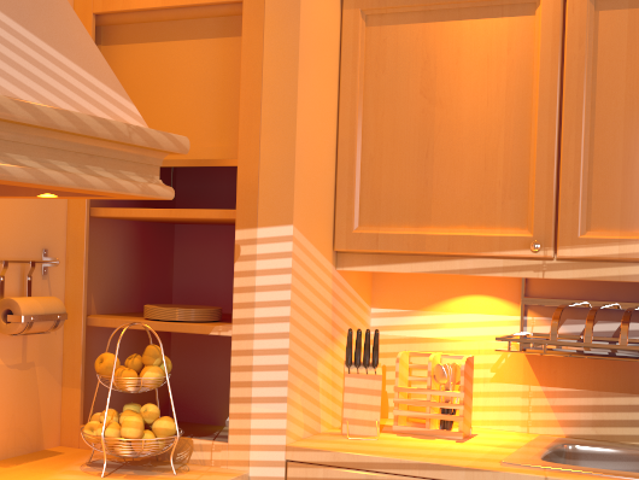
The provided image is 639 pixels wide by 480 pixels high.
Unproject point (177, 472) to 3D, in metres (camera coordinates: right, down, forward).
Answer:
(-0.36, 0.59, 2.69)

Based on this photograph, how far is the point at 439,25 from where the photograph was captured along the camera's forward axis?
287 centimetres

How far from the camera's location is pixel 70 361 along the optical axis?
2.96 m

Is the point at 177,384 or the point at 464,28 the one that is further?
the point at 177,384

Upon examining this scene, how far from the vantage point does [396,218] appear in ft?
9.50

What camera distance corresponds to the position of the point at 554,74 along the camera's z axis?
8.98ft

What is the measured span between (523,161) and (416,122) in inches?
12.0

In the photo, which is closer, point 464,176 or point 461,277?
point 464,176

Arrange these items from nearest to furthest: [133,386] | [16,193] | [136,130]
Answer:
[136,130] < [16,193] < [133,386]

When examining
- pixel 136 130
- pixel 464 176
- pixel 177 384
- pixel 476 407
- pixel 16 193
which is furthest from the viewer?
pixel 177 384

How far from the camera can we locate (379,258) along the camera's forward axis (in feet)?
9.63

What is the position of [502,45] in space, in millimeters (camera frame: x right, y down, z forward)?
(467, -499, 2801)

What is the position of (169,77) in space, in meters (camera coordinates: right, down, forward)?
(-0.41, -0.45, 2.94)

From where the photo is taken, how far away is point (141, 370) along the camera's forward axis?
272cm

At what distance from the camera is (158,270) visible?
344 centimetres

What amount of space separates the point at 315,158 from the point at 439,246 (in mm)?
400

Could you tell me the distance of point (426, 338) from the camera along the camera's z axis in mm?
3188

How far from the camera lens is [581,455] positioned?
2858 millimetres

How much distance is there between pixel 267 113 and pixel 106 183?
850mm

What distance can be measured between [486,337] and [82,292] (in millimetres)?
1163

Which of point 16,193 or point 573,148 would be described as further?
point 573,148

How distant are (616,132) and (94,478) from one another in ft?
5.04

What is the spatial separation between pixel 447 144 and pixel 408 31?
32 cm
